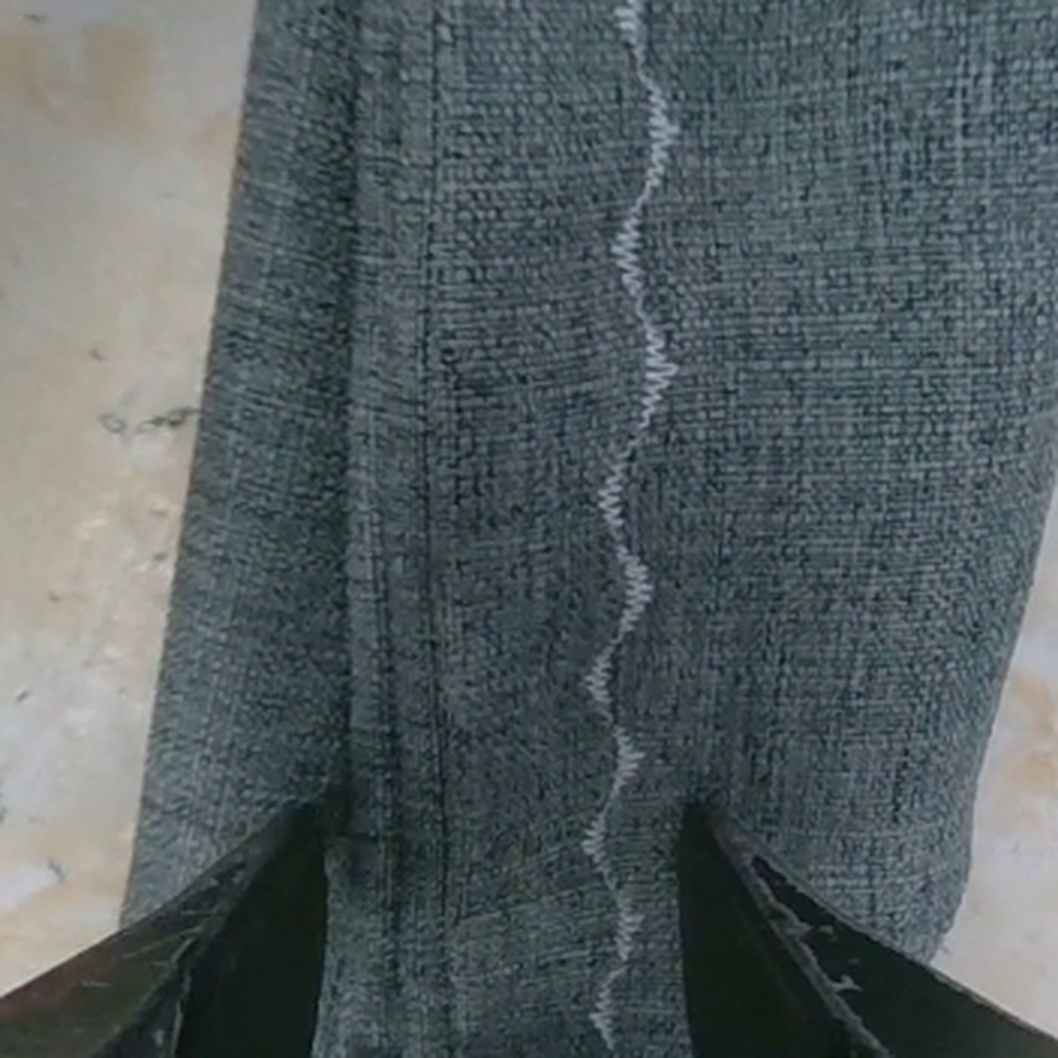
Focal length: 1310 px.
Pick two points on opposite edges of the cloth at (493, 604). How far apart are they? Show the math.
Physical size ~ 9.1 cm
Opposite edges: (177, 558), (998, 678)
Size in pixels = sqrt((998 - 177)**2 + (678 - 558)**2) = 830 px
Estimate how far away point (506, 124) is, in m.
0.12
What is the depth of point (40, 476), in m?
0.15
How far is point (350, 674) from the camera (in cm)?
14.0
